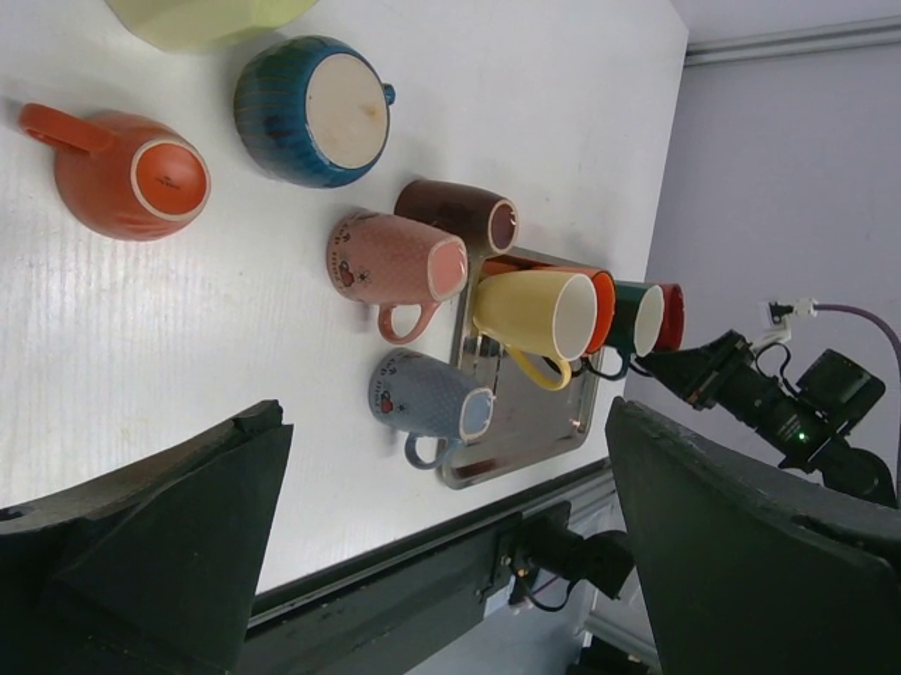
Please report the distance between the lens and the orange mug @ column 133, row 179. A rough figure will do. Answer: about 24 cm
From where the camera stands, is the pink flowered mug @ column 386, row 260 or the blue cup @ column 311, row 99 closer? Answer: the blue cup
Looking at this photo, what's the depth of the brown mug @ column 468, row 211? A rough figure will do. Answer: about 41 cm
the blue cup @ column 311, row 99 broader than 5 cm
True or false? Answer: true
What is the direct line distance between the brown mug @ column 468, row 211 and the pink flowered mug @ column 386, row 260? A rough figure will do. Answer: about 8 cm
